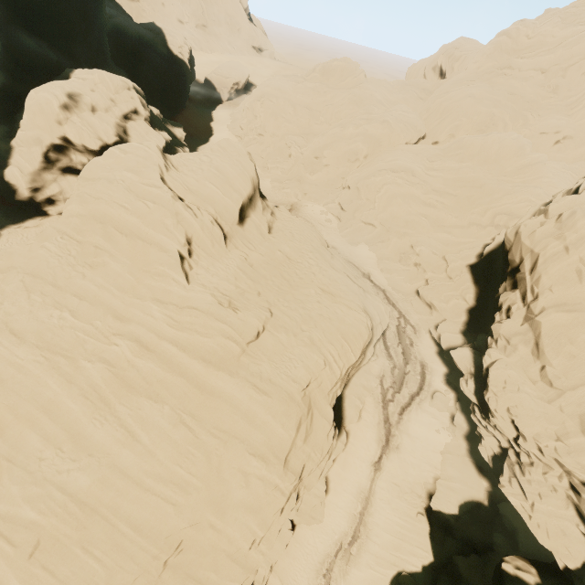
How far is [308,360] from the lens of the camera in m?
16.4

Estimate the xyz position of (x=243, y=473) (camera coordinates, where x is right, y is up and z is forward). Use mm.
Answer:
(-2281, -8419, 13641)

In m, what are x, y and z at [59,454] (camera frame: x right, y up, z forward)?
(-10.11, -7.05, 12.71)

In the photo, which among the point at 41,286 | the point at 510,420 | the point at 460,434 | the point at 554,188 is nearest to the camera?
the point at 41,286

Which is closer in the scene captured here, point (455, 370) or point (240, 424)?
point (240, 424)

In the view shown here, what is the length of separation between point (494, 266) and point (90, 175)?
102 feet

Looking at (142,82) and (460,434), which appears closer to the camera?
(460,434)

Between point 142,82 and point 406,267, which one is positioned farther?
point 142,82

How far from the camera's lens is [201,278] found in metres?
17.2

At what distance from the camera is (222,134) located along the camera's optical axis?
53.9m

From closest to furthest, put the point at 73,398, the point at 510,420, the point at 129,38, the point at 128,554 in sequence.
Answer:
the point at 128,554
the point at 73,398
the point at 510,420
the point at 129,38

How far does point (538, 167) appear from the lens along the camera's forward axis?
29844 millimetres

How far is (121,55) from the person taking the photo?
4816 cm

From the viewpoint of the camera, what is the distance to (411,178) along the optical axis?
3325cm

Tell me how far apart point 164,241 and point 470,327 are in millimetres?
25494

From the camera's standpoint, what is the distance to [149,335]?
587 inches

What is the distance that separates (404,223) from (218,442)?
96.6 ft

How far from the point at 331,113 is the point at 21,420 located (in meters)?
48.3

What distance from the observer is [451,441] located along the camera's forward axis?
76.7 ft

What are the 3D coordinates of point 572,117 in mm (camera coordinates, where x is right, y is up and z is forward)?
(33613, 21001, 35094)

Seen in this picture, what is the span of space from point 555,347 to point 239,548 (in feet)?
62.4

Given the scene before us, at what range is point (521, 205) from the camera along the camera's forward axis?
93.1 ft

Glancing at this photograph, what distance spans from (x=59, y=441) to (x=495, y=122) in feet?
167
